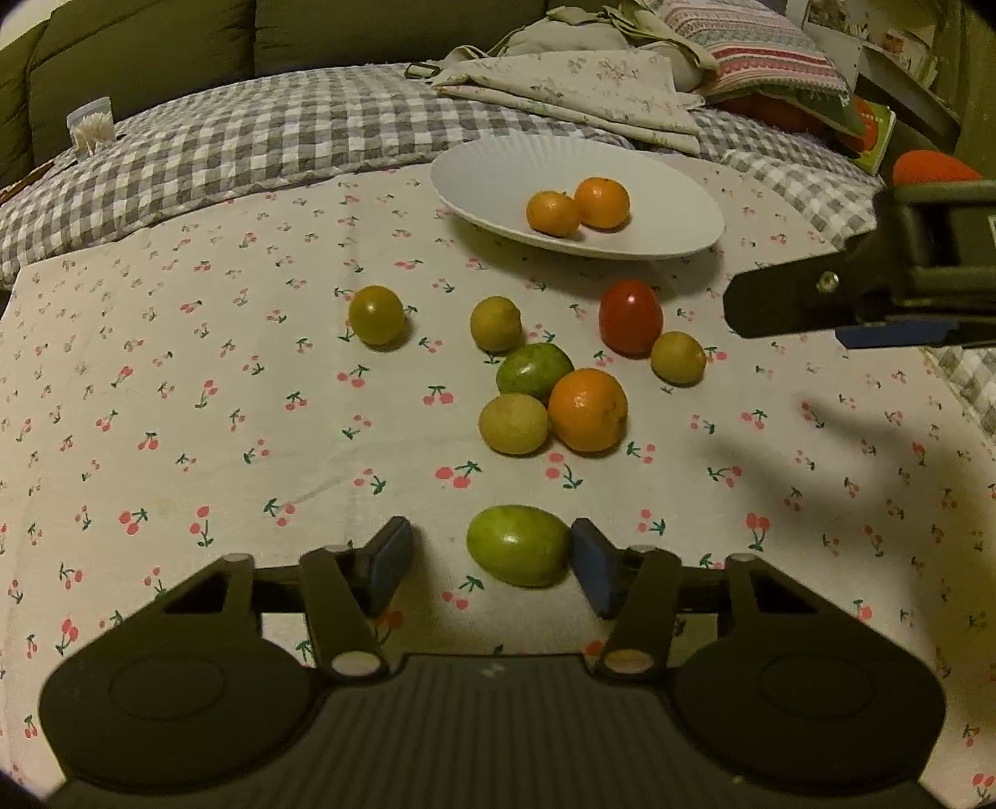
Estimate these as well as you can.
I'm curious how wide the oval green fruit is. Round it. Answer: About 0.03 m.
Tell me how far it is between the white plate near (685, 206) and the red tomato near (630, 315). Round it. Answer: About 0.16 m.
